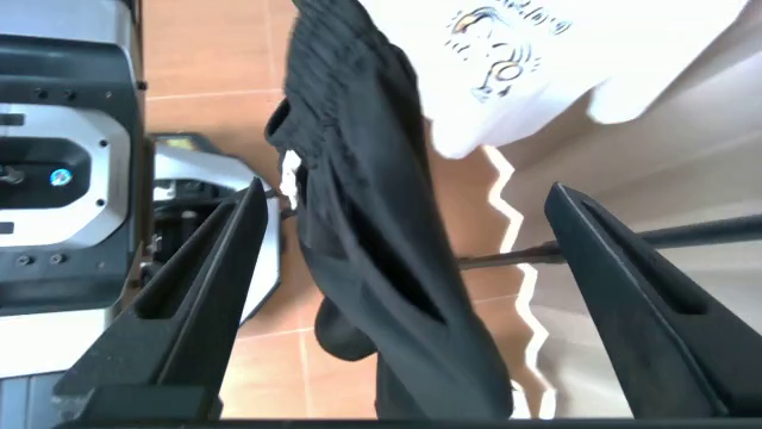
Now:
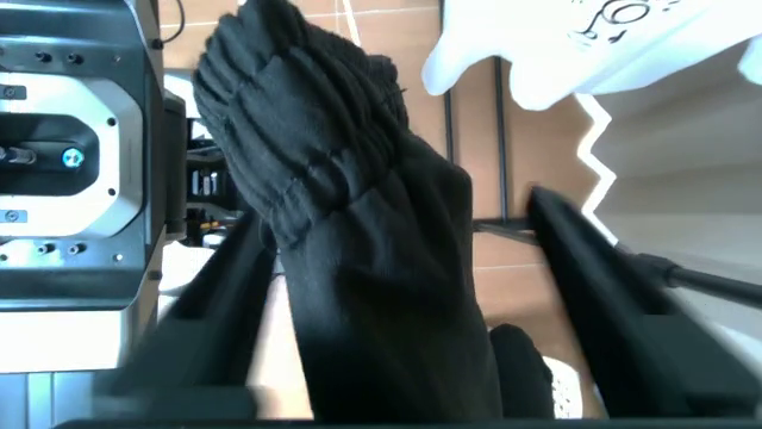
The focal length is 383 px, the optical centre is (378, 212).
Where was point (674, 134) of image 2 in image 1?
[560, 173]
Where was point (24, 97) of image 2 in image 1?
[22, 123]
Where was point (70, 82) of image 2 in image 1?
[66, 111]
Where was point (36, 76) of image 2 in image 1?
[34, 106]
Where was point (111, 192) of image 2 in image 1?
[99, 203]
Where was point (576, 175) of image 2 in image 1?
[491, 221]
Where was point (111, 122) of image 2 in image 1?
[103, 143]
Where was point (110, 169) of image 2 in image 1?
[99, 184]
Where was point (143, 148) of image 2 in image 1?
[128, 168]
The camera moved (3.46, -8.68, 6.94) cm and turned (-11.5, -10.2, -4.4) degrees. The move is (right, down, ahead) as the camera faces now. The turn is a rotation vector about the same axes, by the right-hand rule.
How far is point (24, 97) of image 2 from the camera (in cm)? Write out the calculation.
In image 1: (22, 123)
Lens distortion: too large to triangulate
Estimated depth ≈ 31.7 cm
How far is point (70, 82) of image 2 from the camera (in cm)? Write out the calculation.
In image 1: (66, 111)
Lens distortion: small
With the camera's turn undone = (66, 111) rotated by (11.5, 10.2, 4.4) degrees = (158, 20)
Disparity in x = 158 - 70 = 88 px
Pixels from centre = 158 - 378 = -220 px
Depth = (focal length × move right - pixels from centre × move ahead) / disparity = (383 × 3.46 - (-220) × 6.94) / 88 = (1325.18 - (-1526.8)) / 88 = 2851.98 / 88 = 32.4 cm
